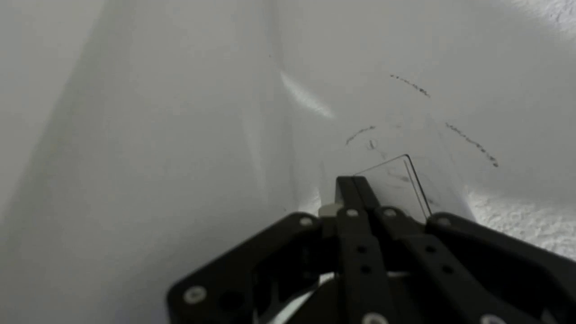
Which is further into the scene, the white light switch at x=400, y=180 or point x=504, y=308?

white light switch at x=400, y=180

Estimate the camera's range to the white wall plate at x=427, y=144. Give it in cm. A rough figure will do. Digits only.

18

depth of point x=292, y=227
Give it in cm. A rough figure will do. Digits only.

12

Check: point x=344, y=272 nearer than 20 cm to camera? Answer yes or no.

Yes.

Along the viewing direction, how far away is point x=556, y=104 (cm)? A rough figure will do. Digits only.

15

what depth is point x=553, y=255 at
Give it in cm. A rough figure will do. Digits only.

10

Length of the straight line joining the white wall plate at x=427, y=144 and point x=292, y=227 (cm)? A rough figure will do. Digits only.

10

